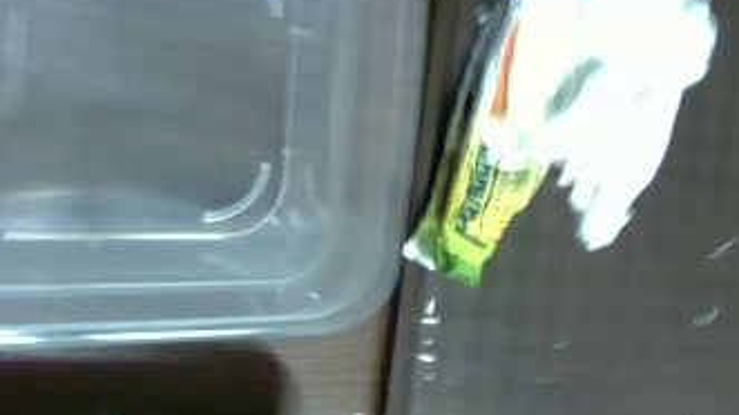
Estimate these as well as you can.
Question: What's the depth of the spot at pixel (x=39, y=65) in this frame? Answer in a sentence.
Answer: The range from the camera to the spot at pixel (x=39, y=65) is 26.0 centimeters.

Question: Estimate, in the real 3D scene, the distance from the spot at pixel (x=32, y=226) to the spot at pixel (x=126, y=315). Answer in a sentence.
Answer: The vector from the spot at pixel (x=32, y=226) to the spot at pixel (x=126, y=315) has a length of 4.5 centimeters.

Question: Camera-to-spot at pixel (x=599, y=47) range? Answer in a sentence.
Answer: From the viewpoint of this photo, the spot at pixel (x=599, y=47) is 30.4 centimeters away.

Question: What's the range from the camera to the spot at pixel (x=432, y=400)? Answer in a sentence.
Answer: The spot at pixel (x=432, y=400) is at a depth of 31.7 centimeters.

